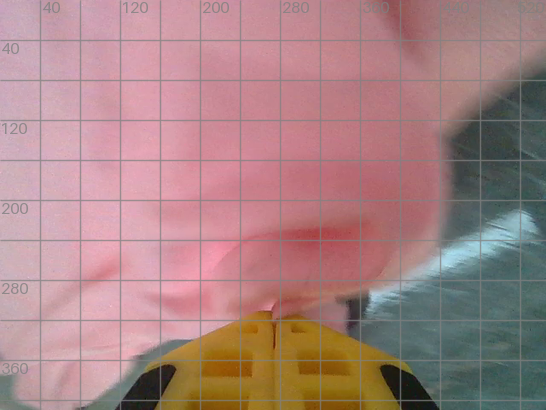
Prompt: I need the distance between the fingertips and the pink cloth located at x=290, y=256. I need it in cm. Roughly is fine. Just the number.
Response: 3

